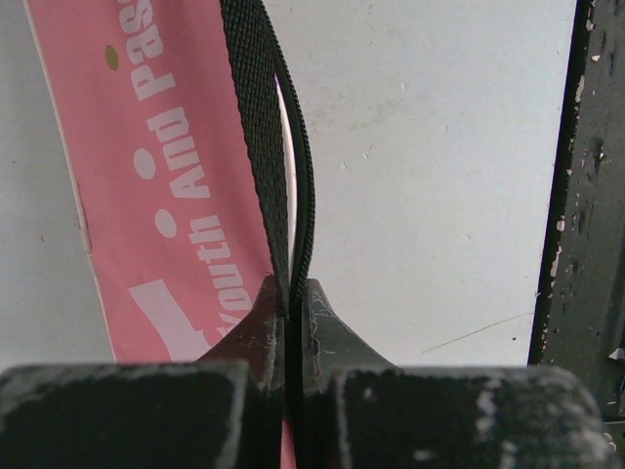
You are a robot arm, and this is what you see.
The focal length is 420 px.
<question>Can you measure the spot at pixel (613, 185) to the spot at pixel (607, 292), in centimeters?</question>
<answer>Around 6.9 cm.</answer>
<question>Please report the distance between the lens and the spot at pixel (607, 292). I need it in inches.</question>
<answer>That's 10.6 in.</answer>
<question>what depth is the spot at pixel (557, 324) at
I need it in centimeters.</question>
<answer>That's 27.1 cm.</answer>
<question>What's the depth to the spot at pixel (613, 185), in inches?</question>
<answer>Roughly 10.0 in from the viewpoint.</answer>
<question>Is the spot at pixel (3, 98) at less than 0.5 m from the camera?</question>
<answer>Yes</answer>
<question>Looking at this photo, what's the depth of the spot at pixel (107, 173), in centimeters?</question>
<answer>It's about 19.7 cm away.</answer>
